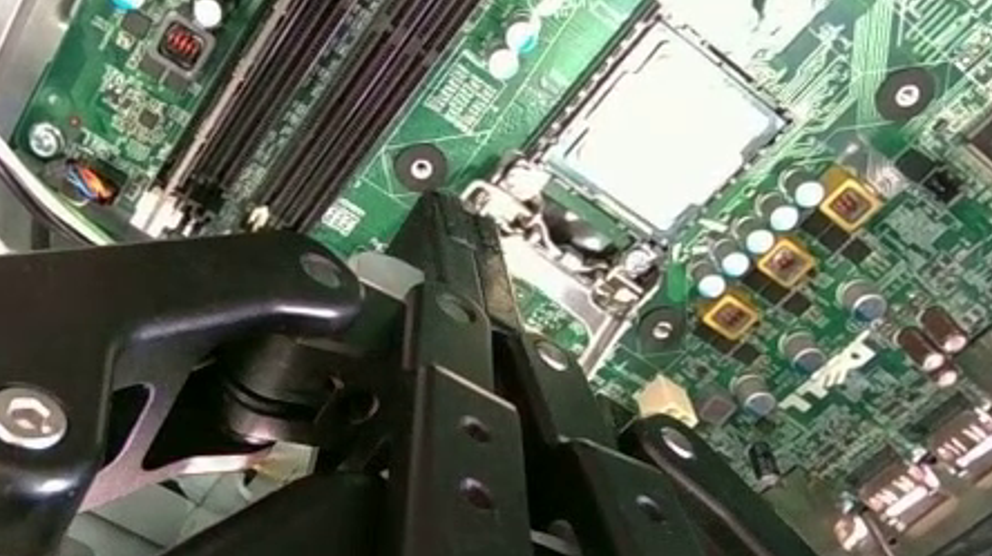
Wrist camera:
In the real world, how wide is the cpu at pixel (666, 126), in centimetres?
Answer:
roughly 3.7 cm
